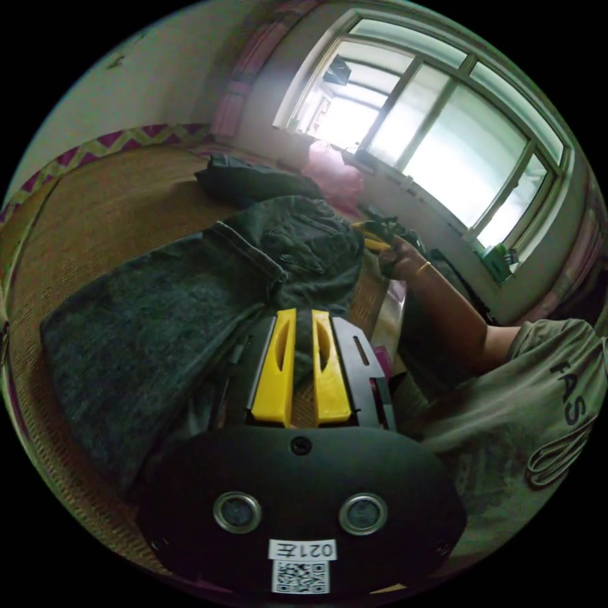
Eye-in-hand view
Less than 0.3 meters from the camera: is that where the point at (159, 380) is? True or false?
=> True.
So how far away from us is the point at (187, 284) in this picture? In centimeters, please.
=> 22.4 centimeters.
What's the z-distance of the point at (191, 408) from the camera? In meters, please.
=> 0.148 meters.
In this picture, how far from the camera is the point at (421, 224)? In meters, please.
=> 1.161 meters.
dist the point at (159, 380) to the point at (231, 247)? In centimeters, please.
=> 22.1 centimeters.
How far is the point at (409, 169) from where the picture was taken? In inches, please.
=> 40.9 inches.
